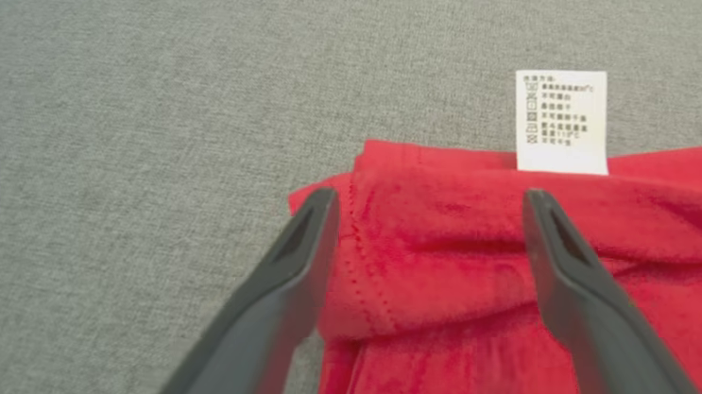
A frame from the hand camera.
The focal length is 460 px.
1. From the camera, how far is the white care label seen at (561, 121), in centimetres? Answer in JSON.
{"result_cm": 12.9}
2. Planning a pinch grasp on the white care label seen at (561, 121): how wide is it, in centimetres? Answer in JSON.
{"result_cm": 2.6}
